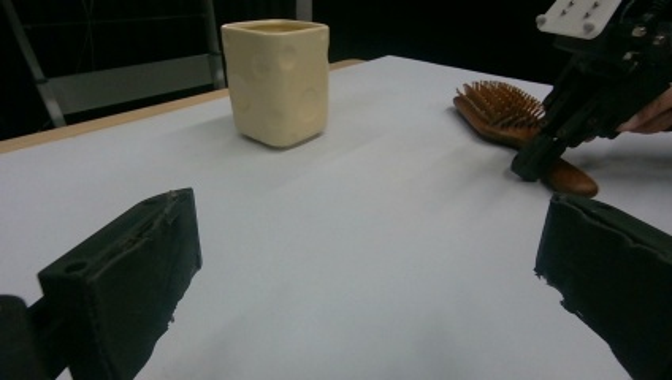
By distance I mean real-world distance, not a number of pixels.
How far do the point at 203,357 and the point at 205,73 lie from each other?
1869mm

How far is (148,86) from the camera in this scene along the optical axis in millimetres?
1632

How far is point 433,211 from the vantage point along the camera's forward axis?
0.871 ft

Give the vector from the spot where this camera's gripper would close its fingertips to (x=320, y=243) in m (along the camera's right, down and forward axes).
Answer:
(-0.020, 0.028, 0.118)

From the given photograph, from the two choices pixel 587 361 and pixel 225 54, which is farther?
pixel 225 54

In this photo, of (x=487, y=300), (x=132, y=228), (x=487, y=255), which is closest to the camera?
(x=132, y=228)

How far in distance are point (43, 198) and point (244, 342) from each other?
21.8 centimetres

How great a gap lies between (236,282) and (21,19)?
172.8cm

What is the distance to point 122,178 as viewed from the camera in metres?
0.294

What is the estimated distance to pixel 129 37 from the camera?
5.476ft

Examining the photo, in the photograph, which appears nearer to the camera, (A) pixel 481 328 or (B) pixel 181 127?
(A) pixel 481 328

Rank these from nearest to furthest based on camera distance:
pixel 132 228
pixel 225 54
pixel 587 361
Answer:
pixel 132 228
pixel 587 361
pixel 225 54

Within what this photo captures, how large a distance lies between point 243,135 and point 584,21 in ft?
1.024

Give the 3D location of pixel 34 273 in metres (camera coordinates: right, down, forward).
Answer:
(-0.177, 0.049, 0.200)

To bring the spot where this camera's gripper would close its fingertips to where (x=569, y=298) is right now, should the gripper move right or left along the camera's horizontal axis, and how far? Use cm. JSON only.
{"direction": "right", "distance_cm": 4.4}

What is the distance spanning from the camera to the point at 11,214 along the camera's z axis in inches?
9.70

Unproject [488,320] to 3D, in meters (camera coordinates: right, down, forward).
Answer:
(0.082, 0.070, 0.183)

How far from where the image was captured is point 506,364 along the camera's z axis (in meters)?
0.162

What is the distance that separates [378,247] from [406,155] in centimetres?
14.3

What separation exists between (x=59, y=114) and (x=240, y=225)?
1604mm

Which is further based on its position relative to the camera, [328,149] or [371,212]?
[328,149]

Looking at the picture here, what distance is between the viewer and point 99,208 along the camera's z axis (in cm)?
25.7

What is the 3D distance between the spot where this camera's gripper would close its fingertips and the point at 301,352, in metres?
0.091

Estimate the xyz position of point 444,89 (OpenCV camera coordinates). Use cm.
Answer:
(17.3, -16.1, 54.6)

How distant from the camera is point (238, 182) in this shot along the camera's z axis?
0.963 ft

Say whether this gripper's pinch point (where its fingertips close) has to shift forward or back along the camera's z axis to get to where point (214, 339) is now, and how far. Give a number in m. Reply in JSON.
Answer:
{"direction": "forward", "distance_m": 0.055}

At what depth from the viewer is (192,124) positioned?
1.318 ft
